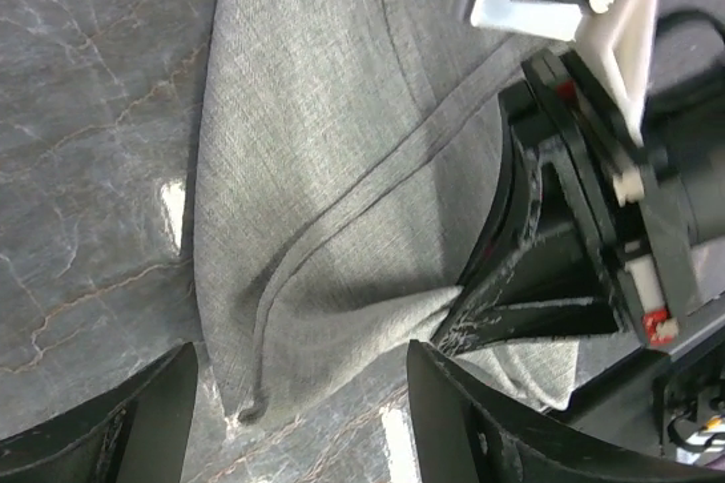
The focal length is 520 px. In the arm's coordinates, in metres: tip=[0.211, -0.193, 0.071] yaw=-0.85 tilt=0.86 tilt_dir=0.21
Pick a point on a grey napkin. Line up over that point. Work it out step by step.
Grey napkin: pixel (350, 137)
Spot straight below the gripper: (227, 321)
Gap right in the picture ~ 0.060 m
Gap up in the picture ~ 0.073 m
Picture right, in the arm's axes = (cos(yaw), sin(yaw)) = (cos(-0.85), sin(-0.85)) = (0.660, -0.751)
Picture up, in the arm's axes = (-sin(yaw), cos(yaw)) = (0.751, 0.660)
Move = gap right * picture right + gap up * picture up = 0.060 * (0.660, -0.751) + 0.073 * (0.751, 0.660) = (0.094, 0.003) m
New position = tip + move = (0.211, -0.193) + (0.094, 0.003) = (0.305, -0.190) m
Distance to move = sqrt(0.094**2 + 0.003**2) = 0.094 m
Lined up before the move (within 0.02 m)? 0.094 >= 0.02, so no
